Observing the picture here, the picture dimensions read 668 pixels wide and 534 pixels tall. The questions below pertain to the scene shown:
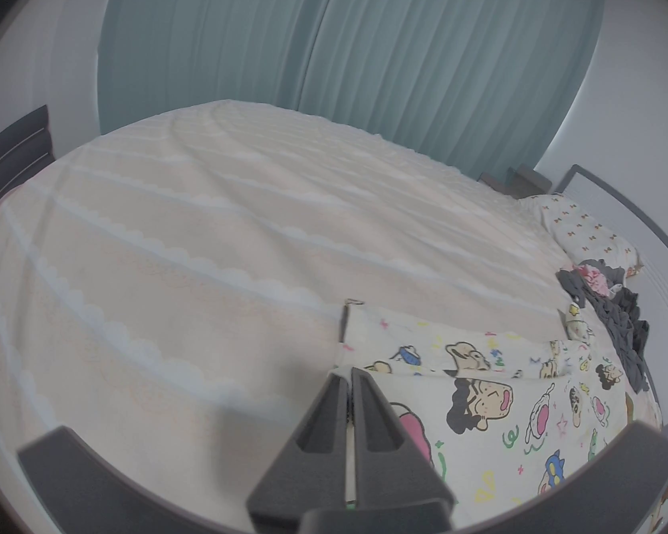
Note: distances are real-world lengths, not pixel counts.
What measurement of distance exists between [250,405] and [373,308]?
106 millimetres

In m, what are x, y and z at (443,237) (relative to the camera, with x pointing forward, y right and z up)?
(0.286, 0.164, 0.045)

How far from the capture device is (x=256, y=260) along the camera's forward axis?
0.545 ft

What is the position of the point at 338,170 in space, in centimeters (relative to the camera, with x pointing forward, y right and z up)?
(35.9, 0.6, 17.8)

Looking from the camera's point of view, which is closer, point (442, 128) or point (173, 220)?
point (173, 220)

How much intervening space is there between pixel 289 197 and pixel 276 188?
0.026m

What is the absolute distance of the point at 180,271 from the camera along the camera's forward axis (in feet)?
0.457

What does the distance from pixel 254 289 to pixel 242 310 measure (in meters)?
0.019

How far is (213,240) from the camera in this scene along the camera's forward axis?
16.8cm

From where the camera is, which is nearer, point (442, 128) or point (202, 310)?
point (202, 310)

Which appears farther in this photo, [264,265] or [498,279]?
[498,279]

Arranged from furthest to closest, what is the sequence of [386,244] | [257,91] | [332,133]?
[257,91] > [332,133] > [386,244]

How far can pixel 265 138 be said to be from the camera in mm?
401

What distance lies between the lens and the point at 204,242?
0.164m

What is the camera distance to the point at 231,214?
0.643 feet

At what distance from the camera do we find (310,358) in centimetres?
12.3

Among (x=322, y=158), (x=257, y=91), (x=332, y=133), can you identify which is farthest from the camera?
(x=257, y=91)

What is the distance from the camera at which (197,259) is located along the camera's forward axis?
151 mm

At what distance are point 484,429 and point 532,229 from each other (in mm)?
875

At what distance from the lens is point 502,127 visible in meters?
0.938

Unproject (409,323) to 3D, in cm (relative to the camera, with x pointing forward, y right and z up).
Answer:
(14.9, 5.7, -4.3)

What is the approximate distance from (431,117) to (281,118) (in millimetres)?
906

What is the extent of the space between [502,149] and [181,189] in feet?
5.784
